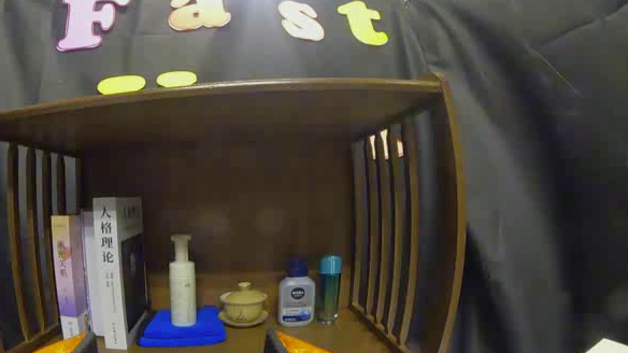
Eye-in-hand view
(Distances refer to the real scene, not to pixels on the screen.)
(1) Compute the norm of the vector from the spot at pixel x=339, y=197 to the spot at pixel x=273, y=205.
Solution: ~12.5 cm
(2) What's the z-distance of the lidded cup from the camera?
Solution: ~51.6 cm
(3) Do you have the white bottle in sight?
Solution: Yep
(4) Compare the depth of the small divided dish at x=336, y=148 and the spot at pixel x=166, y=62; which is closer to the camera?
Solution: I can't see the small divided dish here.
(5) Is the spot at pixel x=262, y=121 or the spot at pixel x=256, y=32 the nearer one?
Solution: The spot at pixel x=262, y=121
